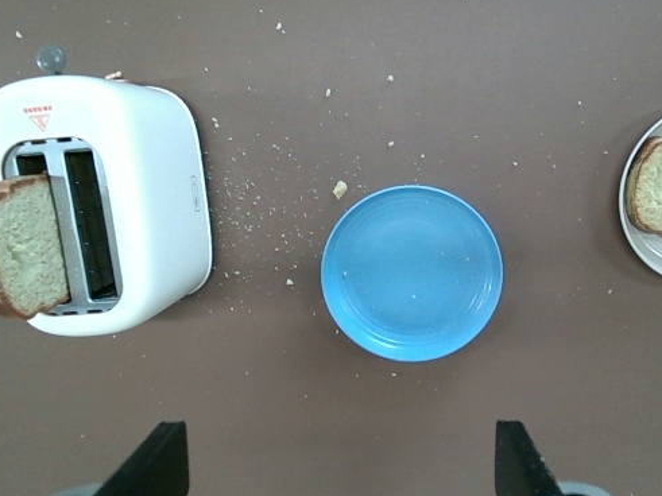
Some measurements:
Q: If a hook dragged the toaster horizontally until it lined up with the picture's centre, would it move left or right?
A: Right.
Q: Would a small leftward step of the gripper, as seen by the wrist camera, shrink its side-to-side gap to the toaster?
A: Yes.
